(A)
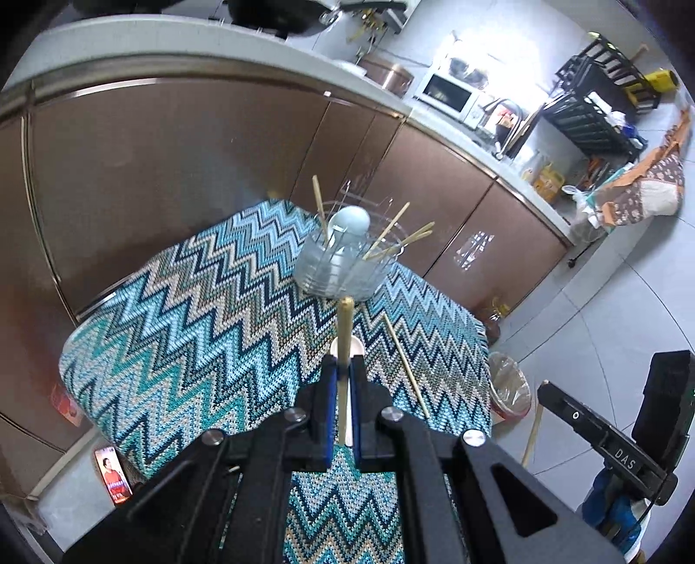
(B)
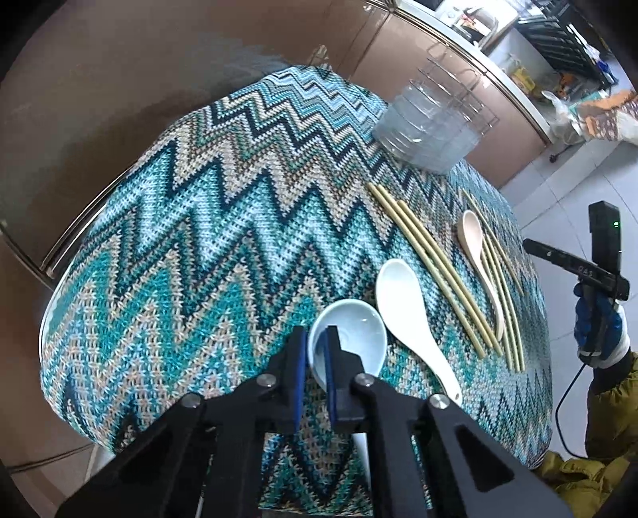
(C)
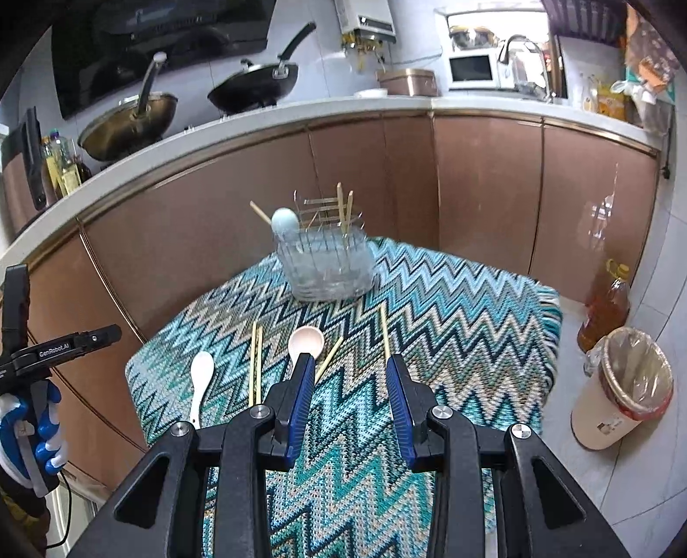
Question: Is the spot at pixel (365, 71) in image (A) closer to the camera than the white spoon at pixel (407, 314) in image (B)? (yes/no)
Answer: No

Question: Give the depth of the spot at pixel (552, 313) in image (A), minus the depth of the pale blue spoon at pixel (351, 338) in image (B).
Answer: 70.2 centimetres

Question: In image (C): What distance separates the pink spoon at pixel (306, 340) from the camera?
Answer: 34.7 centimetres

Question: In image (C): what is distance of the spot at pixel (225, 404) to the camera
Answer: 29.3 centimetres

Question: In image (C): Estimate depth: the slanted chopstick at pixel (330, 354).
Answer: 33.8 centimetres

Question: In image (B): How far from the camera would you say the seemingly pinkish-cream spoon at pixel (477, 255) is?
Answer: 23.6 centimetres

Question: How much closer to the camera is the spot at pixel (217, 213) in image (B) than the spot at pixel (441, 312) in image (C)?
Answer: 22.8 centimetres

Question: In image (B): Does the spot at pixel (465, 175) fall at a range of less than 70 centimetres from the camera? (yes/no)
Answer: Yes

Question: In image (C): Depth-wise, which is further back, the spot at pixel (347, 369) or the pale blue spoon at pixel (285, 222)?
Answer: The pale blue spoon at pixel (285, 222)

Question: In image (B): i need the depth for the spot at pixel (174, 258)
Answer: 11.6 centimetres

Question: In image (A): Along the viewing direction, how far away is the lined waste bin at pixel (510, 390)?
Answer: 86.1 centimetres

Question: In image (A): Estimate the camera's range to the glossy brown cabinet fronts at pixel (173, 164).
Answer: 28.2 centimetres

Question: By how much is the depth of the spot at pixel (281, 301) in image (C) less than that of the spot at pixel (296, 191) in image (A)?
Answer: 19.2 centimetres

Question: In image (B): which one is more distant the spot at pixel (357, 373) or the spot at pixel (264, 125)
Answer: The spot at pixel (264, 125)

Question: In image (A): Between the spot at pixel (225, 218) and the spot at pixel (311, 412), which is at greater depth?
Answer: The spot at pixel (225, 218)

